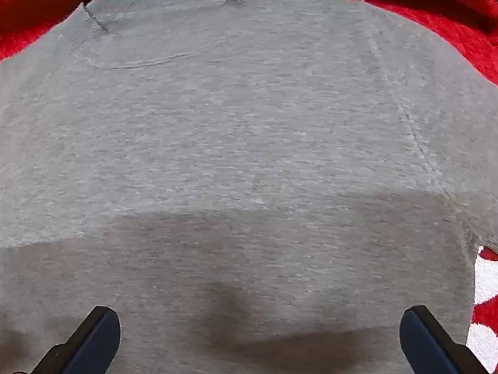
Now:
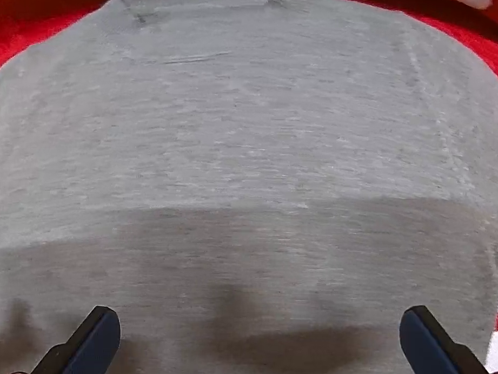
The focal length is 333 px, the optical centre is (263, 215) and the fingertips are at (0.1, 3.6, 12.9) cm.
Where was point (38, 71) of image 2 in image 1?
[9, 84]
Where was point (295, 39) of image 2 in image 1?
[253, 36]
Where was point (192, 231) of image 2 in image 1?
[151, 232]
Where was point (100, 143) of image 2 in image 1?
[65, 150]
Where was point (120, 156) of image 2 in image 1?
[84, 162]
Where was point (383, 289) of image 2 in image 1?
[344, 283]
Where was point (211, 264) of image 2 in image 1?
[170, 263]
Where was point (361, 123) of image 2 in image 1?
[320, 114]
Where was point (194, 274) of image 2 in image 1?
[154, 274]
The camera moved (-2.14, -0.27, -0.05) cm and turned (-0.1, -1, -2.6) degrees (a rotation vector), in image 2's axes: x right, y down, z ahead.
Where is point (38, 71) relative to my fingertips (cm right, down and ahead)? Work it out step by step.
Same point in image 1: (9, 84)
Lens distortion: too large to triangulate
Depth by eye ≈ 21.8 cm
Right of the camera ≈ -19.4 cm
Down from the camera ≈ -12.4 cm
Offset = (right, down, depth) - fingertips = (-19.4, -12.4, 21.8) - (0.1, 3.6, 12.9) = (-19.5, -16.0, 8.9) cm
Between the fingers? no
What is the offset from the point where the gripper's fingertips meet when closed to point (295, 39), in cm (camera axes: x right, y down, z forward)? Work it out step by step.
Same point in image 1: (253, 36)
Lens distortion: too large to triangulate
Depth by eye ≈ 21.5 cm
Right of the camera ≈ 2.3 cm
Down from the camera ≈ -12.7 cm
Offset = (right, down, depth) - fingertips = (2.3, -12.7, 21.5) - (0.1, 3.6, 12.9) = (2.2, -16.3, 8.6) cm
Between the fingers? no
